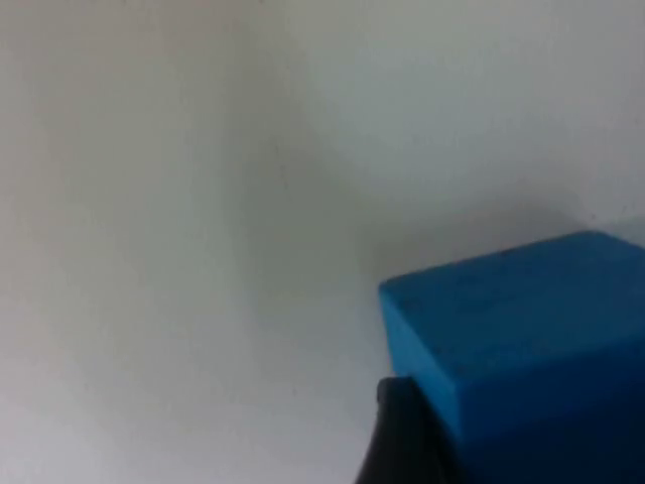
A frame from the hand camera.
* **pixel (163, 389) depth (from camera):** 13.1 centimetres.
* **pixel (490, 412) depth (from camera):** 8.7 centimetres.
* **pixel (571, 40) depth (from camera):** 12.7 centimetres.
